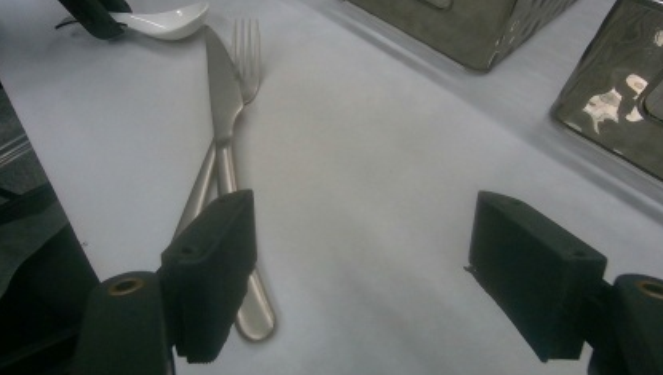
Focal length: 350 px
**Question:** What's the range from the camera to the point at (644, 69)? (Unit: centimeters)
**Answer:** 15.4

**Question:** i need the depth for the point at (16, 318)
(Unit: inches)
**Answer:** 8.4

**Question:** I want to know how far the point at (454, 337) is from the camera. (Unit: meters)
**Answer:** 0.150

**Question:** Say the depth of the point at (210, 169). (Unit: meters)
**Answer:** 0.204

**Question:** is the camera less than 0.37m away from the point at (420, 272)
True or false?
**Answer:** true

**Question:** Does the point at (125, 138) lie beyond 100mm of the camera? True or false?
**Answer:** true

